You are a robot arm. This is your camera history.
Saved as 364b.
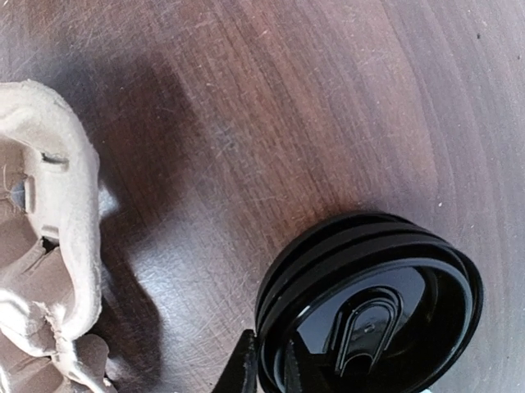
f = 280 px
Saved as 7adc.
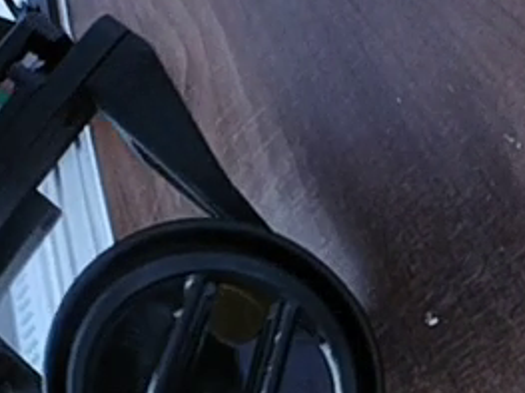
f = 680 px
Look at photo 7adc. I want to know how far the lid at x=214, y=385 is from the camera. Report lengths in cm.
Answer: The camera is 16.0 cm from the lid at x=214, y=385.
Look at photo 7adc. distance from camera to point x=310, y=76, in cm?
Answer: 30.3 cm, roughly.
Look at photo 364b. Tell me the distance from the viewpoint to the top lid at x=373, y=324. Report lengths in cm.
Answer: I'd say 9.0 cm.
